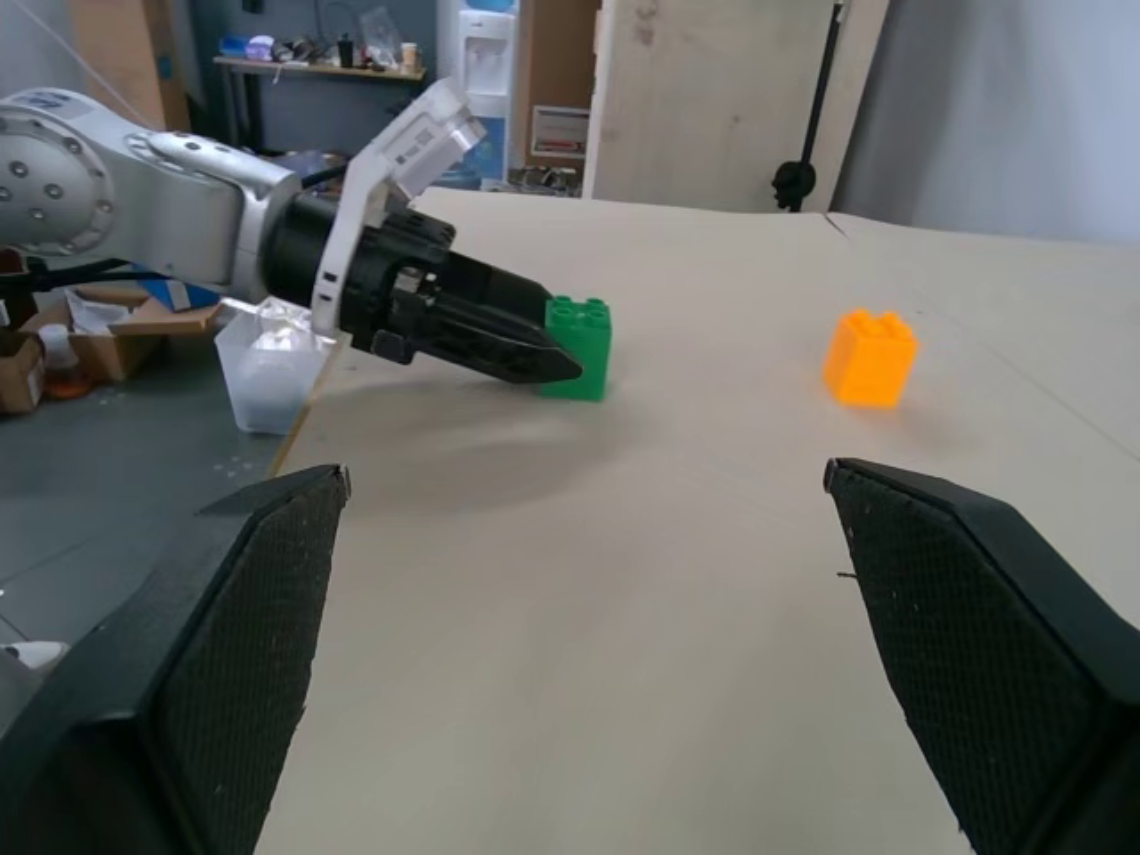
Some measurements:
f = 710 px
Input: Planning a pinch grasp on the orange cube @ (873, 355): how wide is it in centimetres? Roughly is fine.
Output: 4 cm
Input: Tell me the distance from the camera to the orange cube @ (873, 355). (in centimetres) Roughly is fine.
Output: 34 cm
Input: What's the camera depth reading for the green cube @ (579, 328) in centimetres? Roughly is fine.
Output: 32 cm
